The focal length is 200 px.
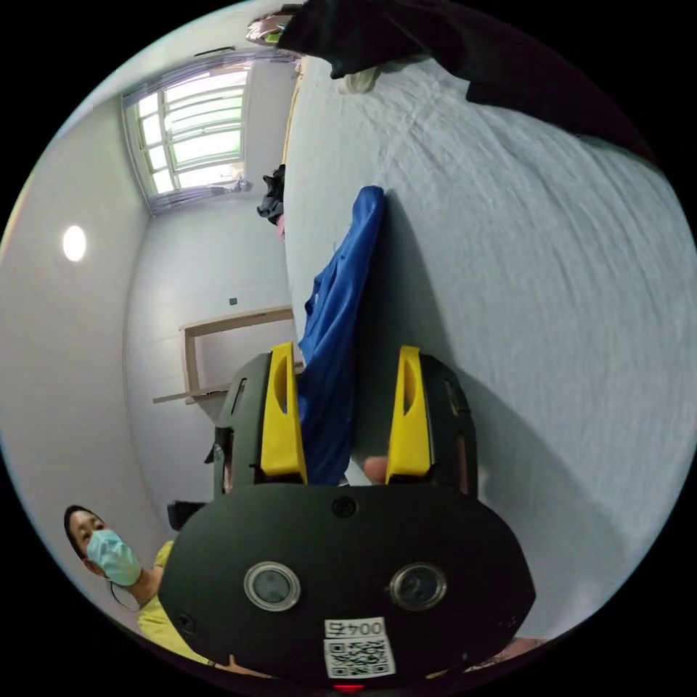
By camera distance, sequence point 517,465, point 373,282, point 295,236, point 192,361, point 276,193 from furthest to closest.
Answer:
point 192,361 → point 276,193 → point 295,236 → point 373,282 → point 517,465

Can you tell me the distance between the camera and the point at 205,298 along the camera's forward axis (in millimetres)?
2885

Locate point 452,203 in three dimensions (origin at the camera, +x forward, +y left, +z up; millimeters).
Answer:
(122, -80, 118)

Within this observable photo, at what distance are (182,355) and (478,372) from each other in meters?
3.520

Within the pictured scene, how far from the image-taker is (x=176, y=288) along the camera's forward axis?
2666 millimetres

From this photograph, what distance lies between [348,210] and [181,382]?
3639mm

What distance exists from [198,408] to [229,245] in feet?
9.561

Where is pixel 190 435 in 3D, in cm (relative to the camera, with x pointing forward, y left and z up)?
(246.4, 253.5, -130.0)

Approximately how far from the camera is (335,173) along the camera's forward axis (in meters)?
0.285

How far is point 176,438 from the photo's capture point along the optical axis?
2366 mm

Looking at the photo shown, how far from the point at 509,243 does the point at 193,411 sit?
366.2 cm

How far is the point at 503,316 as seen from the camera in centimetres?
11.3

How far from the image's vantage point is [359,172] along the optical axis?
0.220 m

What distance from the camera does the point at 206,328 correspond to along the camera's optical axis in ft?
9.354

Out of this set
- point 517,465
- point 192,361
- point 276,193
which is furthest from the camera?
point 192,361

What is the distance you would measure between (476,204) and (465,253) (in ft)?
0.127

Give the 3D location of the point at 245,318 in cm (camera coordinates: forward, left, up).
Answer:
(308.4, 174.4, 58.3)

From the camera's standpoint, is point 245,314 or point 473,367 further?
point 245,314

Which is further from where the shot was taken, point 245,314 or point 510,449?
point 245,314

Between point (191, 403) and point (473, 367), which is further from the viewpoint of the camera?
point (191, 403)

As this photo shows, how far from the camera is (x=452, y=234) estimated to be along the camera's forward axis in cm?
13.3

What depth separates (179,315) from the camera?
8.750 feet

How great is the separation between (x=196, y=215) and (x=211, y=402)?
12.085 ft
